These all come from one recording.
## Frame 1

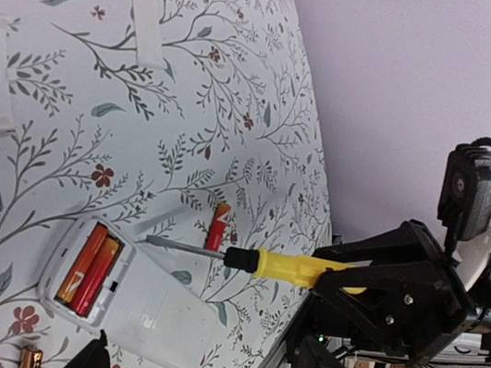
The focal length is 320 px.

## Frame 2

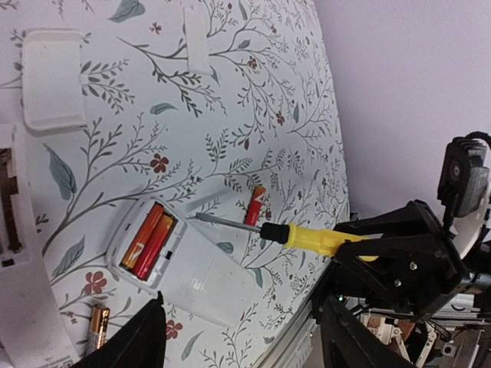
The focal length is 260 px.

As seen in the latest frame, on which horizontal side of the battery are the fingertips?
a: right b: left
a
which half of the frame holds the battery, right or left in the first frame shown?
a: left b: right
a
